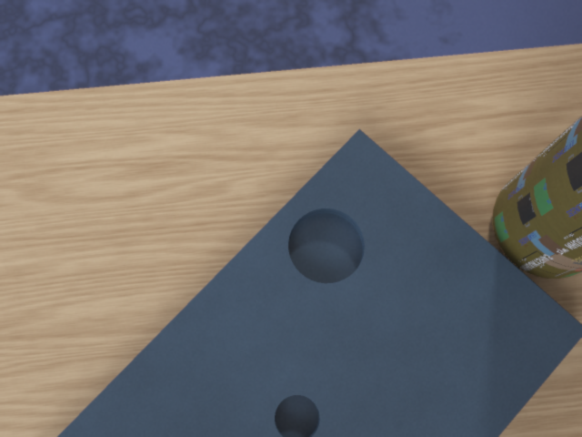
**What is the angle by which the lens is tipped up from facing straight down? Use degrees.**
13

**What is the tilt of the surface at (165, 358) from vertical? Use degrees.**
90

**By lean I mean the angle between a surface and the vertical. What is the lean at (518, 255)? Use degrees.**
0

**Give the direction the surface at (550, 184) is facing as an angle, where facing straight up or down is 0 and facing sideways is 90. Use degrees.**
90

